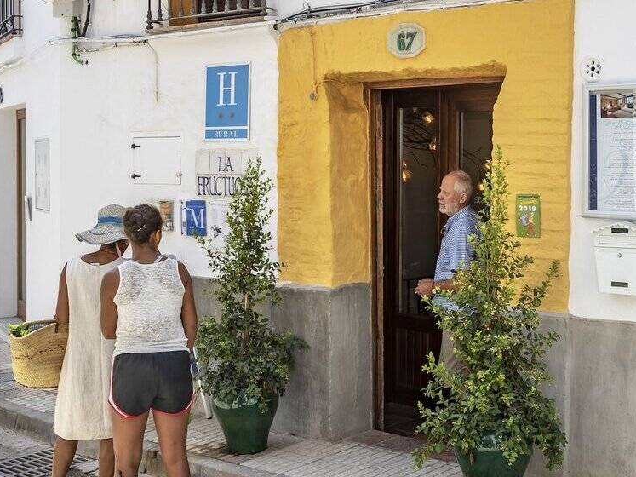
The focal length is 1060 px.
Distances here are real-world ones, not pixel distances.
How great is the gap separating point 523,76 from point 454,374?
5.98 feet

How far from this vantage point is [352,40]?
721 cm

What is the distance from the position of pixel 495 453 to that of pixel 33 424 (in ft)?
13.7

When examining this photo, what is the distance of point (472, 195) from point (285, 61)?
5.40 feet

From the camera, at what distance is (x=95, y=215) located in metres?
9.32

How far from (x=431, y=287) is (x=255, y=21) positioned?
237 centimetres

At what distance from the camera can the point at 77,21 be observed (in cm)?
936

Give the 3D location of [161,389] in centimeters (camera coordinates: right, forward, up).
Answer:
(-81, 550, -78)

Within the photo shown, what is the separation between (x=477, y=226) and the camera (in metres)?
6.55

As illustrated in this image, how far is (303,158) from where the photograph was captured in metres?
7.55

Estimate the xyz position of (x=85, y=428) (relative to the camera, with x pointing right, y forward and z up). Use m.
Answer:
(-1.36, 6.23, -1.11)

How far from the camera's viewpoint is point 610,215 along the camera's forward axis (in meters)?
5.90

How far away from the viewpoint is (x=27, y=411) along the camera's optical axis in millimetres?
8541

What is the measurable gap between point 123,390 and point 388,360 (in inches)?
114

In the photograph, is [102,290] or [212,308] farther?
[212,308]

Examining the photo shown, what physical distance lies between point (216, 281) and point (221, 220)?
2.77ft

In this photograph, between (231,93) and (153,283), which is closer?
(153,283)

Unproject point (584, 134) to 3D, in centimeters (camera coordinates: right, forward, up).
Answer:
(151, 599, 59)

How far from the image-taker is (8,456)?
25.8ft

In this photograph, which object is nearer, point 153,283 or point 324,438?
point 153,283

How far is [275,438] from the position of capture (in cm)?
764
